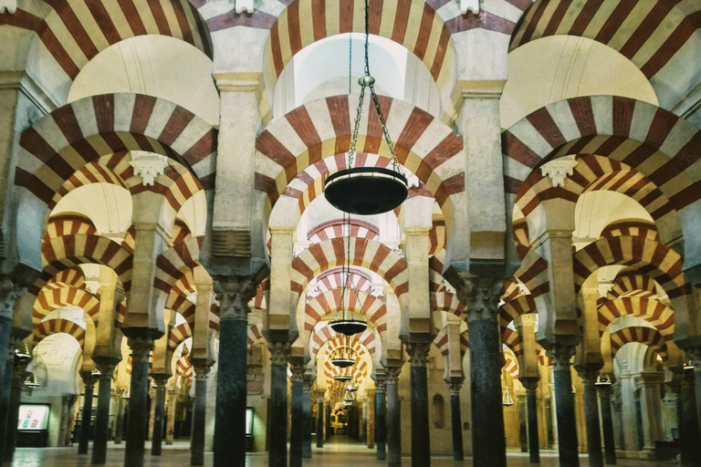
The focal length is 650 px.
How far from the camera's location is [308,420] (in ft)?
65.7

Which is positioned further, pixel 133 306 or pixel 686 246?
pixel 133 306

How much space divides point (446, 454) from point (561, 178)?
1165 centimetres

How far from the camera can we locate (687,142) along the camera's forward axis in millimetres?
6570

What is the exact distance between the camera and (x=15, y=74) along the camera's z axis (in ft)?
21.7

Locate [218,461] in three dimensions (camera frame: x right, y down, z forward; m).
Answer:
(-1.25, 2.15, 6.14)

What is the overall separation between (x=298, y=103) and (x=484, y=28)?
18.4 feet

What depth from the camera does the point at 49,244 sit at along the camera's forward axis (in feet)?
34.8

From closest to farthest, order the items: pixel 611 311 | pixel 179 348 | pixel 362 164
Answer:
1. pixel 362 164
2. pixel 611 311
3. pixel 179 348

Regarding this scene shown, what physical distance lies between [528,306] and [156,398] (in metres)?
8.74

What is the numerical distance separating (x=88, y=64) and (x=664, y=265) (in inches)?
350

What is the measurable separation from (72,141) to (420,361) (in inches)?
258

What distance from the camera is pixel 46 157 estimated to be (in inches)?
262

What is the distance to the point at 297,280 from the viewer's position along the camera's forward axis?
12.0 metres

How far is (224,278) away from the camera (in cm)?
661

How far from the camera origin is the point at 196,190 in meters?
10.6

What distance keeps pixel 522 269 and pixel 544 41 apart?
340cm

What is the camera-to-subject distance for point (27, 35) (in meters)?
6.75

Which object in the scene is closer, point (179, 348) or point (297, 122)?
point (297, 122)

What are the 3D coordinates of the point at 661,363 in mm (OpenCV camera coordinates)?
(9185, 3844, 19234)

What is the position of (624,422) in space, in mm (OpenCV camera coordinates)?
(8587, 5930, 20375)

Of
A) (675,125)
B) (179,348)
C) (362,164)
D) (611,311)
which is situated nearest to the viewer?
(675,125)

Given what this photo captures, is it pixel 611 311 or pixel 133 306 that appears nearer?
pixel 133 306
